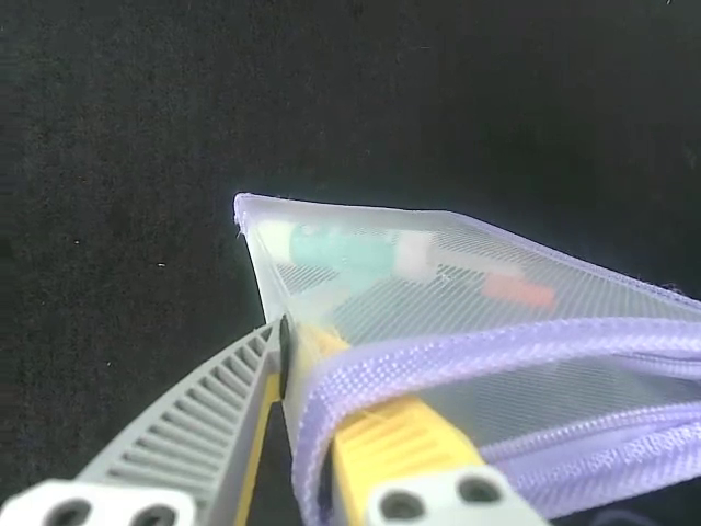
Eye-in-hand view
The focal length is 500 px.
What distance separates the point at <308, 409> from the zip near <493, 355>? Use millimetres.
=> 41mm.
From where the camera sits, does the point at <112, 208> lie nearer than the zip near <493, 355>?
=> No.
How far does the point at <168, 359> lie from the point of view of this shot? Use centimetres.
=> 27.6cm.
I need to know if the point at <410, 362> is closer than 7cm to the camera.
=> No.
